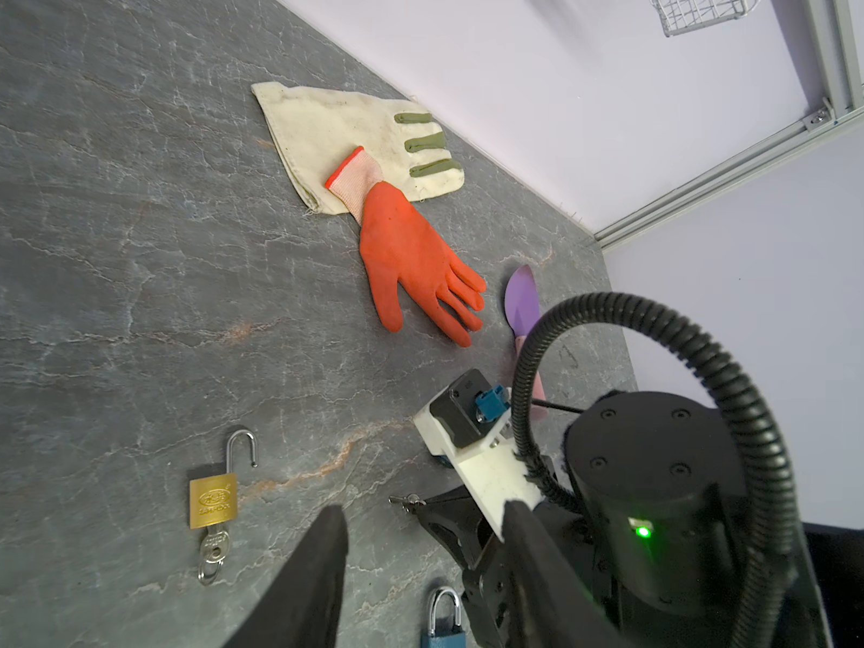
**With equal real widths, which would appear wider in the image: the purple trowel located at x=520, y=293 or the small brass padlock located at x=211, y=491?**
the small brass padlock

**When the small brass padlock located at x=211, y=491 is dragged toward the photo's centre, which side of it leads, left or right?**
right

**Coming at the small brass padlock located at x=211, y=491 from the same side as the purple trowel located at x=520, y=293: is that the right or left in the camera image?**
right

**Nudging the purple trowel located at x=520, y=293 sideways with fingers on its left side in the camera's view: away from the gripper or toward the gripper?**
away from the gripper

